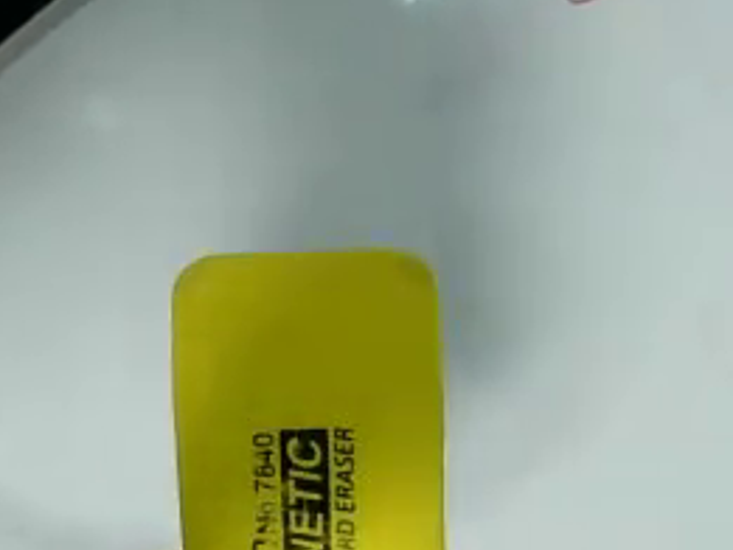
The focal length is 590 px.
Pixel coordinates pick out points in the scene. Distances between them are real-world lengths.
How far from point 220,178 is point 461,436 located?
13.0 centimetres

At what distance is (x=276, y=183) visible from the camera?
217mm

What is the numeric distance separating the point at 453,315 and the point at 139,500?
13.2cm

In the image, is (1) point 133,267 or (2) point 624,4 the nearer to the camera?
(1) point 133,267

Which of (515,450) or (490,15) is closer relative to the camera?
(515,450)

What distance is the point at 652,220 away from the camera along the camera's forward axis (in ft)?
0.740

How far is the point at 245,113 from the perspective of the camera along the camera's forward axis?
0.222 metres

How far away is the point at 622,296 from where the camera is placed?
0.716 feet

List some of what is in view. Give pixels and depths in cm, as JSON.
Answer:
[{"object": "eraser", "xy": [307, 495], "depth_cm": 9.0}]

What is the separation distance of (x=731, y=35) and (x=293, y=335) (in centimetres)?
29.3

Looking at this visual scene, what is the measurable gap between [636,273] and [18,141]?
259mm

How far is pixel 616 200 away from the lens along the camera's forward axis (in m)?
0.226

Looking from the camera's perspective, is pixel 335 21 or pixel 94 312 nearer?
pixel 94 312

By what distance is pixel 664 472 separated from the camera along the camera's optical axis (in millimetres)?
206

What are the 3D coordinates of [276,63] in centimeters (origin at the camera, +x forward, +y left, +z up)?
(22.7, 3.5, 8.6)

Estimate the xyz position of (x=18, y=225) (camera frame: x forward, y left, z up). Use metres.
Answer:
(0.207, 0.138, 0.021)

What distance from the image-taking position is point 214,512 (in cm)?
8.8

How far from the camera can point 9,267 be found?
203mm
